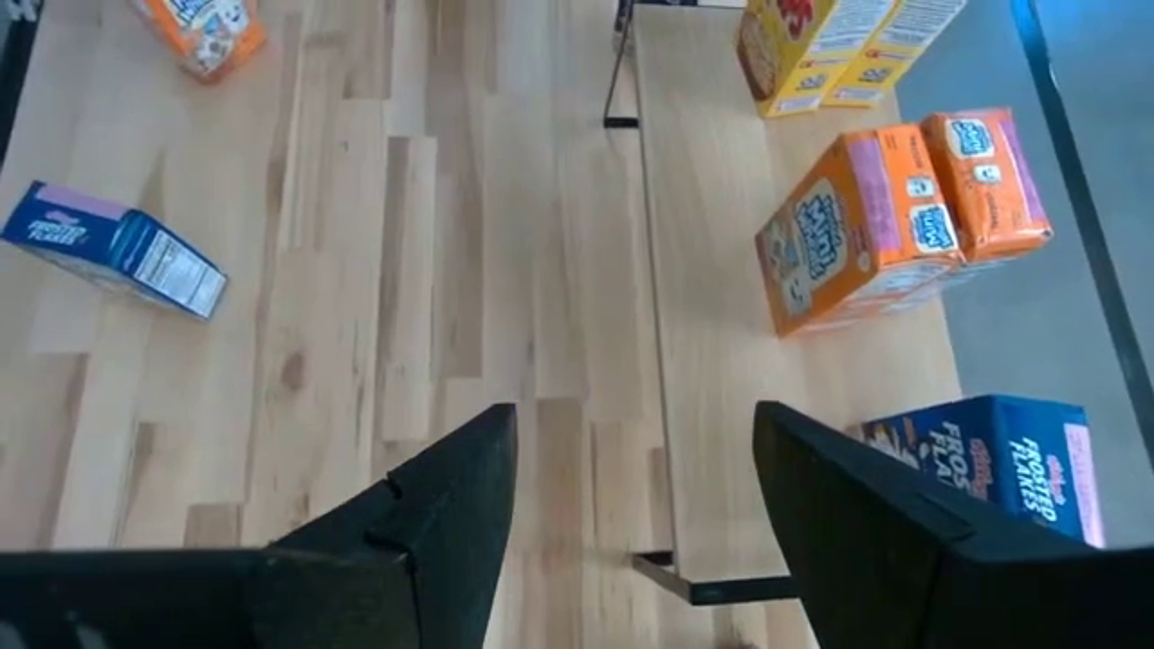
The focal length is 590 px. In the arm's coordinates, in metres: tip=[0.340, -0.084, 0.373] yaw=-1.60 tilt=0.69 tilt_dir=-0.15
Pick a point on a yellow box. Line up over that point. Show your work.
Yellow box: at (803, 36)
Going straight down, the gripper lands at: (550, 500)
Error right in the image ≈ 0.134 m
Error up in the image ≈ 0.258 m
Image right, in the arm's axes = (cos(yaw), sin(yaw)) = (cos(-1.60), sin(-1.60)) = (-0.029, -1.000)
Image up, in the arm's axes = (-sin(yaw), cos(yaw)) = (1.000, -0.029)
Move = error right × image right + error up × image up = 0.134 × (-0.029, -1.000) + 0.258 × (1.000, -0.029) = (0.254, -0.141) m
Target = tip + move = (0.340, -0.084) + (0.254, -0.141) = (0.594, -0.225) m
Distance to move = √(0.254² + (-0.141)²) = 0.291 m
Lined up to begin with (within 0.02 m)? 0.291 ≥ 0.02, so no
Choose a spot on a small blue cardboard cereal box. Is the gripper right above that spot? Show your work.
Small blue cardboard cereal box: at (101, 240)
Going straight down, the gripper lands at: (550, 500)
Error right in the image ≈ -0.292 m
Error up in the image ≈ 0.147 m
Image right, in the arm's axes = (cos(yaw), sin(yaw)) = (cos(-1.60), sin(-1.60)) = (-0.029, -1.000)
Image up, in the arm's axes = (-sin(yaw), cos(yaw)) = (1.000, -0.029)
Move = error right × image right + error up × image up = -0.292 × (-0.029, -1.000) + 0.147 × (1.000, -0.029) = (0.155, 0.288) m
Target = tip + move = (0.340, -0.084) + (0.155, 0.288) = (0.495, 0.204) m
Distance to move = √(0.155² + 0.288²) = 0.327 m
Lined up (within 0.02 m)? 0.327 ≥ 0.02, so no
